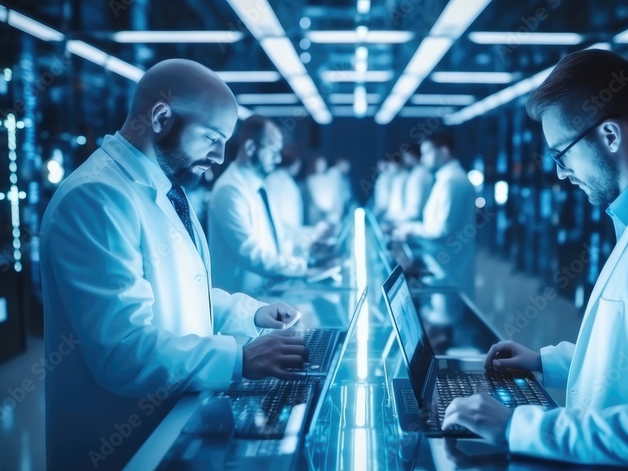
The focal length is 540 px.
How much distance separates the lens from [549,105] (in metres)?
1.41

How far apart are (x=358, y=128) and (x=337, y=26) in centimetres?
1019

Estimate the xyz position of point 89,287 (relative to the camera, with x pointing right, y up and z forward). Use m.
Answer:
(-0.59, -0.14, 1.47)

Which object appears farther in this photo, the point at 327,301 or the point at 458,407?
the point at 327,301

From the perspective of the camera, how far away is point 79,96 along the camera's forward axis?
568cm

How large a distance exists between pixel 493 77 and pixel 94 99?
4.84 meters

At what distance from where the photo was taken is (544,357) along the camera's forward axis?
1.64 m

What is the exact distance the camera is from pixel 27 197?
196 inches

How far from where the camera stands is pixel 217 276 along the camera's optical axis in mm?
3683

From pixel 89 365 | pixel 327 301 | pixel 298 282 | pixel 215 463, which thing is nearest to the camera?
pixel 215 463

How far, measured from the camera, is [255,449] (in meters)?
1.28

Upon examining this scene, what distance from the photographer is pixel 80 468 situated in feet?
5.50

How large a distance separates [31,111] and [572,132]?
16.3 ft

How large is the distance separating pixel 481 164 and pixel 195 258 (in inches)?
471

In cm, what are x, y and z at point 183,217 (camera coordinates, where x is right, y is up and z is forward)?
(-46, 6, 198)

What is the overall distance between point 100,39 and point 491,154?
9139 millimetres

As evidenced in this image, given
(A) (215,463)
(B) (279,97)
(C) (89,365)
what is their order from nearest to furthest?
(A) (215,463) → (C) (89,365) → (B) (279,97)

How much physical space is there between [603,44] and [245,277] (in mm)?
3717

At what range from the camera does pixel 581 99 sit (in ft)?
4.41

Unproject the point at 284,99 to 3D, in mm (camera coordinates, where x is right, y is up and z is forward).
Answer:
(-509, 2389, 9643)

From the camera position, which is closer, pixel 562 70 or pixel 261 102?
pixel 562 70

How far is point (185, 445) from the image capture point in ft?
4.32

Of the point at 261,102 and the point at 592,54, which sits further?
the point at 261,102
